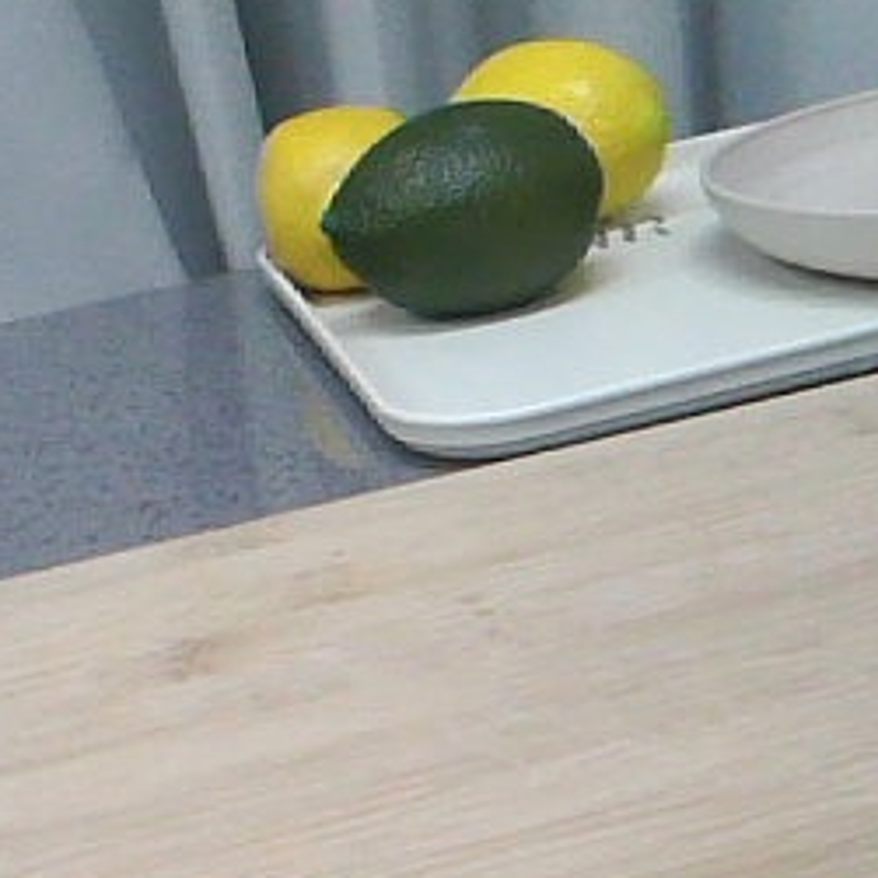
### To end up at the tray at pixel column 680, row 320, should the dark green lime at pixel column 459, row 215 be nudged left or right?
Right.

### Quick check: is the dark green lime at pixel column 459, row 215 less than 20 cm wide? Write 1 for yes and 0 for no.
1

